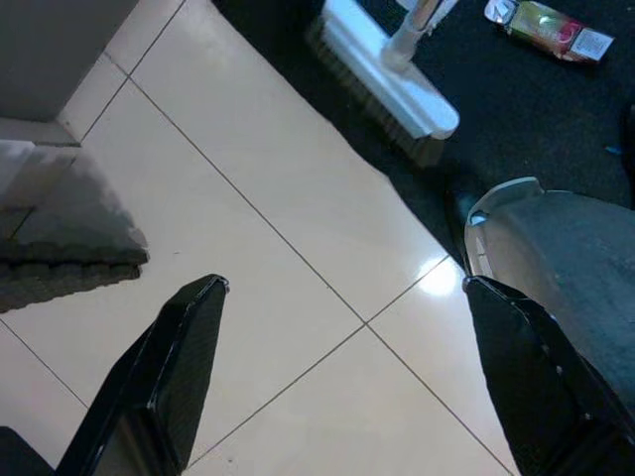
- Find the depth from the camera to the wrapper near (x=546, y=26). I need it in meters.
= 0.50
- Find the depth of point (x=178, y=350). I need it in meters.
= 0.08
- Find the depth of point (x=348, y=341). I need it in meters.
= 0.66
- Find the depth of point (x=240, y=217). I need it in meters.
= 0.65
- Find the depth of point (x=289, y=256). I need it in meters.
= 0.65
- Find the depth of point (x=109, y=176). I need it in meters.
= 0.67
